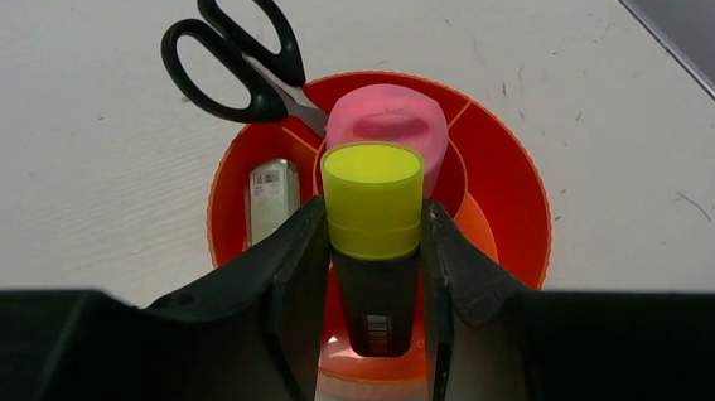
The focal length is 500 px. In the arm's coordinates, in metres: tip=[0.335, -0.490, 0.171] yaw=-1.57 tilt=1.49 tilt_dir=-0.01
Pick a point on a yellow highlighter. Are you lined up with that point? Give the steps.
Yellow highlighter: at (371, 179)
Going straight down, the gripper lands at: (376, 209)
Error right in the picture ≈ -0.005 m
Error up in the picture ≈ -0.004 m
Picture right, in the arm's axes = (cos(yaw), sin(yaw)) = (cos(-1.57), sin(-1.57)) = (0.001, -1.000)
Picture up, in the arm's axes = (-sin(yaw), cos(yaw)) = (1.000, 0.001)
Move = error right * picture right + error up * picture up = -0.005 * (0.001, -1.000) + (-0.004) * (1.000, 0.001) = (-0.004, 0.005) m
Goal = tip + move = (0.335, -0.490) + (-0.004, 0.005) = (0.331, -0.485) m
Distance to move = sqrt((-0.004)^2 + 0.005^2) = 0.006 m
Lined up (within 0.02 m)? 0.006 < 0.02, so yes
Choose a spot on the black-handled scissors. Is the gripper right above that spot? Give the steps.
Black-handled scissors: at (273, 78)
Going straight down, the gripper lands at: (376, 209)
Error right in the picture ≈ -0.045 m
Error up in the picture ≈ 0.087 m
Picture right, in the arm's axes = (cos(yaw), sin(yaw)) = (cos(-1.57), sin(-1.57)) = (0.001, -1.000)
Picture up, in the arm's axes = (-sin(yaw), cos(yaw)) = (1.000, 0.001)
Move = error right * picture right + error up * picture up = -0.045 * (0.001, -1.000) + 0.087 * (1.000, 0.001) = (0.087, 0.045) m
Goal = tip + move = (0.335, -0.490) + (0.087, 0.045) = (0.422, -0.445) m
Distance to move = sqrt(0.087^2 + 0.045^2) = 0.098 m
Lined up (within 0.02 m)? 0.098 >= 0.02, so no
